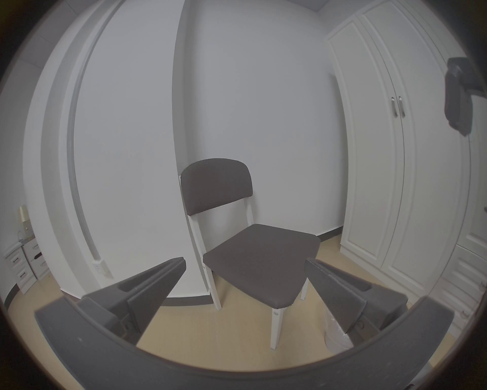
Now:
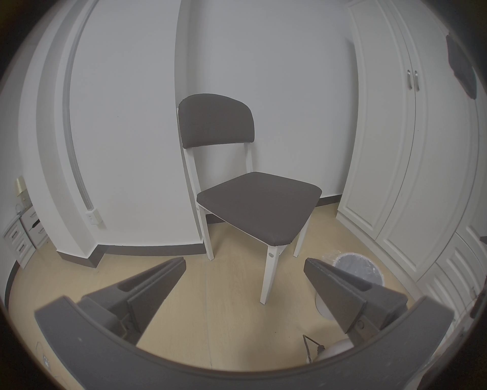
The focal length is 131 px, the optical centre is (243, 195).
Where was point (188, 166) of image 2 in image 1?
[193, 230]
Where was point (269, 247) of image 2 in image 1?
[273, 309]
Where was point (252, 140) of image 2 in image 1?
[250, 195]
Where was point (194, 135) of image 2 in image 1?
[197, 203]
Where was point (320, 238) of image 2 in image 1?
hidden
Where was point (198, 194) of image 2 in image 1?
[203, 255]
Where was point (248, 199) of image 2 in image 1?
[251, 261]
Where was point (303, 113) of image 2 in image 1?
[296, 158]
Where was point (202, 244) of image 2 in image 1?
[209, 296]
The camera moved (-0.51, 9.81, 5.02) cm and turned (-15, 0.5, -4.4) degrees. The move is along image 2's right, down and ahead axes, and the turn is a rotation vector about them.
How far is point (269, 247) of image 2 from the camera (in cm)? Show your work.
Same point in image 1: (273, 309)
Lens distortion: too large to triangulate
Depth by eye ≈ 30.3 cm
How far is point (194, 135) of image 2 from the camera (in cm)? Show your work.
Same point in image 1: (197, 203)
Lens distortion: too large to triangulate
Depth by eye ≈ 40.8 cm
